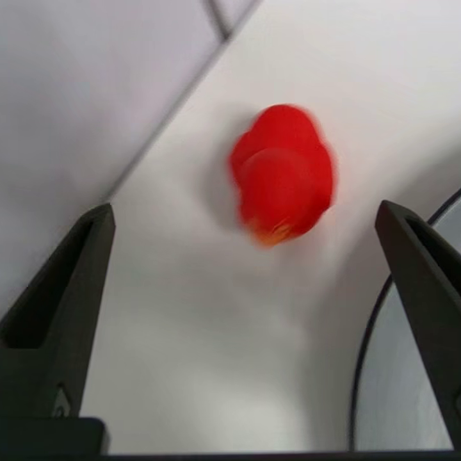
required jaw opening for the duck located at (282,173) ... 4.1 cm
